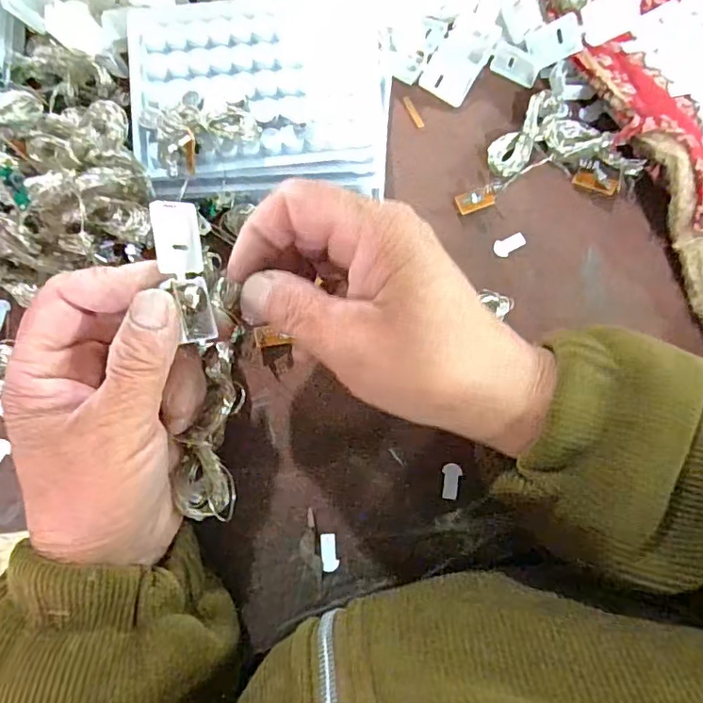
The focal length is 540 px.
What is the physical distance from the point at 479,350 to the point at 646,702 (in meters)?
0.118

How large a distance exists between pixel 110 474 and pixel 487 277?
20.4cm

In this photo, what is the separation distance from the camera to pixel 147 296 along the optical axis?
0.197m

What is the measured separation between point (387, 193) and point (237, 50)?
0.359 feet

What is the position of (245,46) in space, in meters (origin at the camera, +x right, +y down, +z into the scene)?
(-0.057, -0.163, 0.286)

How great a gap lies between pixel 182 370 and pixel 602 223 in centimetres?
23.2

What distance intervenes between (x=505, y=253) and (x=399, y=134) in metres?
0.091

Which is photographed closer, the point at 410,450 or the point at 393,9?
the point at 410,450

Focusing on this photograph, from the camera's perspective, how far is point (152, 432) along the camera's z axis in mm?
201

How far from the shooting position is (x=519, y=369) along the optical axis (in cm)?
18.7

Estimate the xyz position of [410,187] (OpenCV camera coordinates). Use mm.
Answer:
(33, -91, 297)

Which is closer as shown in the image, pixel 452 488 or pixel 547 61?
pixel 452 488

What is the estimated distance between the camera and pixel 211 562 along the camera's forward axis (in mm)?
262

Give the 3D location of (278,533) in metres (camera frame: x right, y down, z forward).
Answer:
(-0.036, 0.090, 0.266)

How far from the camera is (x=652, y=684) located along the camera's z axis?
17.0 cm

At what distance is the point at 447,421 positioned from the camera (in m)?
0.189

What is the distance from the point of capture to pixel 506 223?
295 millimetres

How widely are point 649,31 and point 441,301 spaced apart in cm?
23.9

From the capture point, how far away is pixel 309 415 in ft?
0.906

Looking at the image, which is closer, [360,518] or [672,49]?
[360,518]

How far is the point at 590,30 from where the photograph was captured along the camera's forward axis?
28.5 centimetres
